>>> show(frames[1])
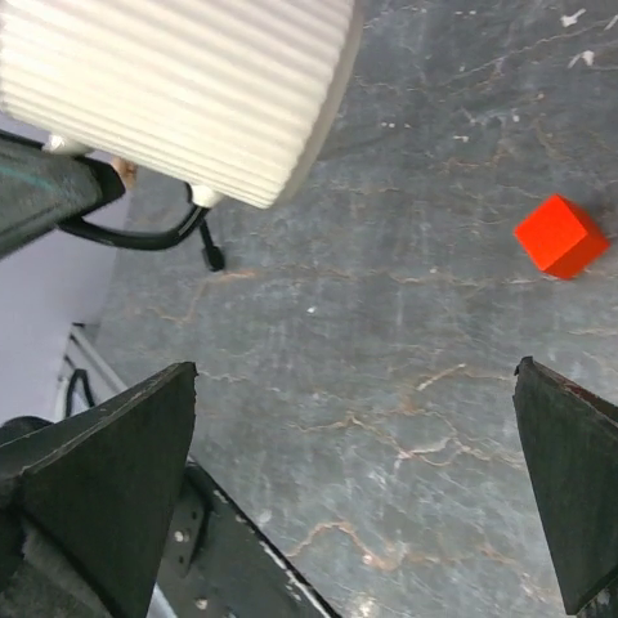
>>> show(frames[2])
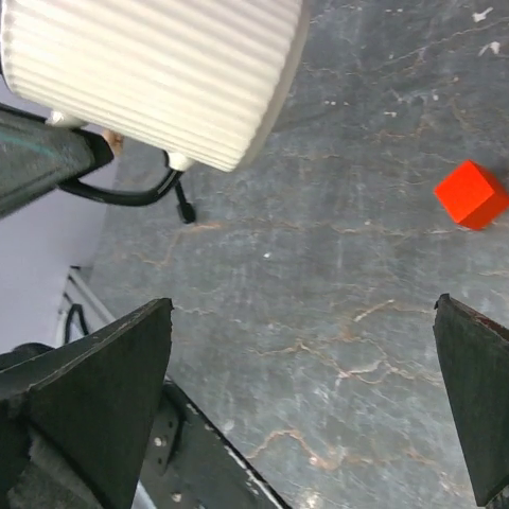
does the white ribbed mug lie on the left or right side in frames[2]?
left
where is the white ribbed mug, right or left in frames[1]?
left
